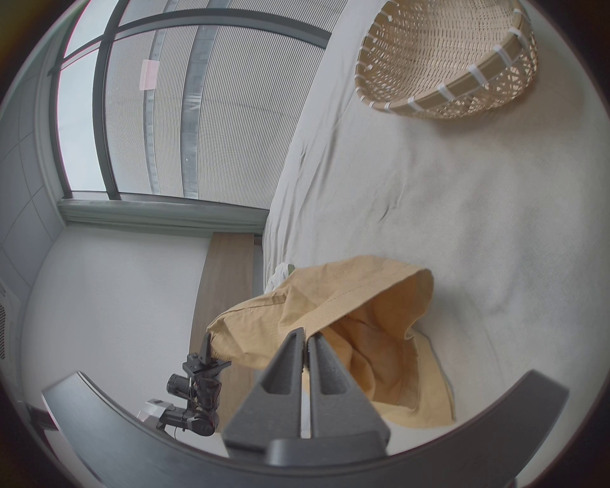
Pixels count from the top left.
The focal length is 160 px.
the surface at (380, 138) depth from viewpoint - 9.2 inches
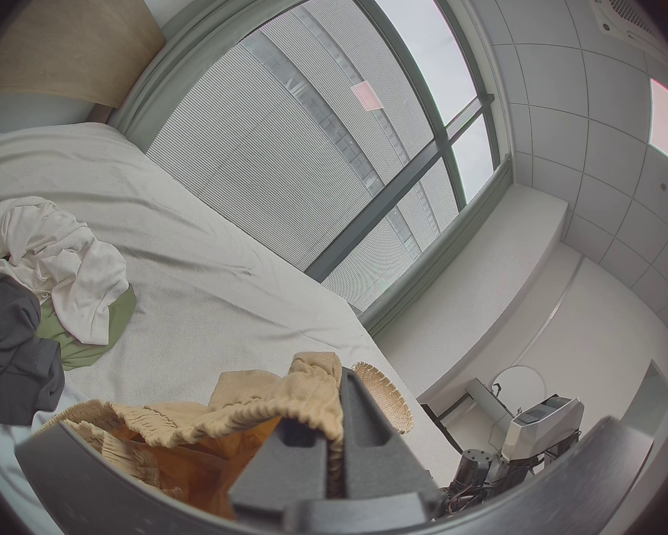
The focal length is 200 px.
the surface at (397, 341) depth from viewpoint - 77.3 inches
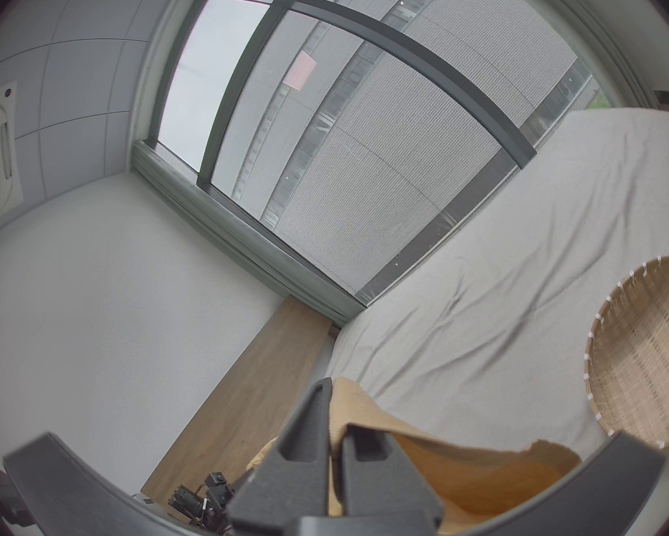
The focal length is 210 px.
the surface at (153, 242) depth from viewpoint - 47.9 inches
